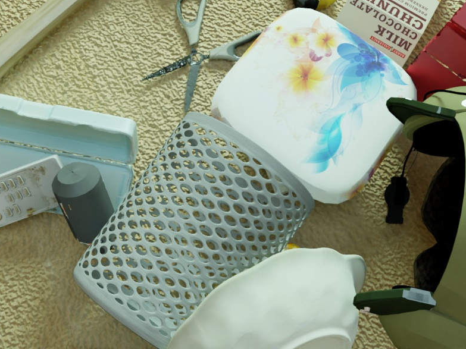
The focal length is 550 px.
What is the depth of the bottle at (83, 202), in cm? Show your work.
Edge pixels: (65, 165), (98, 234)
Physical size: about 7.6 cm
Apparent size = sqrt((98 - 65)^2 + (234 - 165)^2) = 76 px
Depth = focal length * physical size / apparent size = 550 * 7.6 / 76 = 55.0 cm
